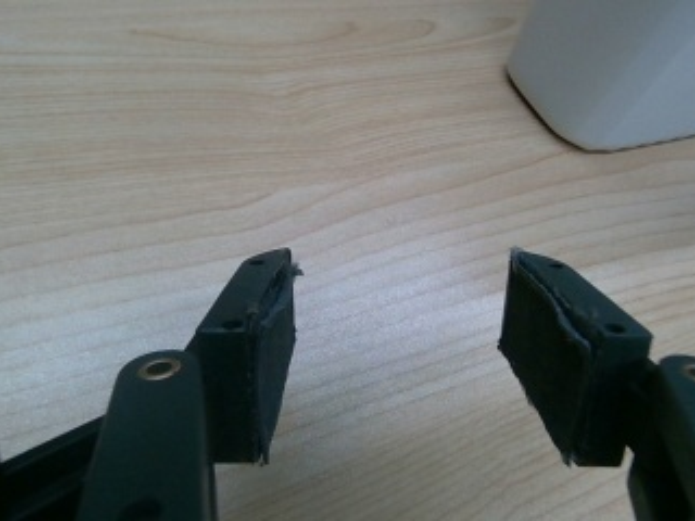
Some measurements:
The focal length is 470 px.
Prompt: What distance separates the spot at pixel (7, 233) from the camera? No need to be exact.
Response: 0.14 metres

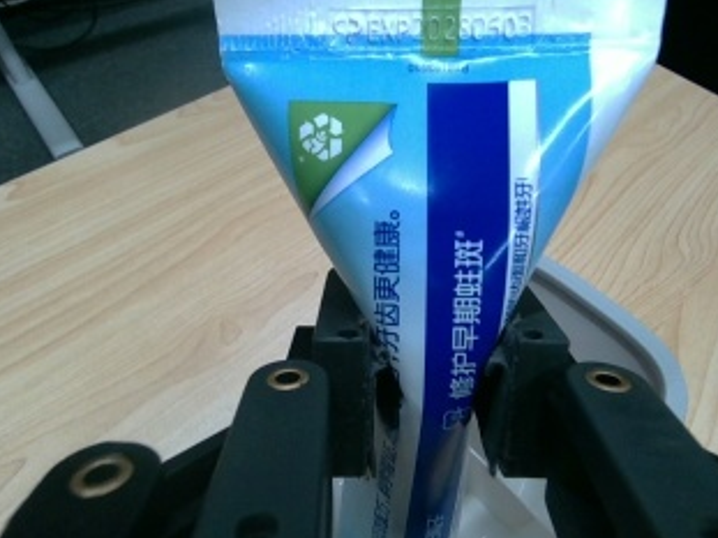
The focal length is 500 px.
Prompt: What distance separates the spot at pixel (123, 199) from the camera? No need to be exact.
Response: 0.31 metres

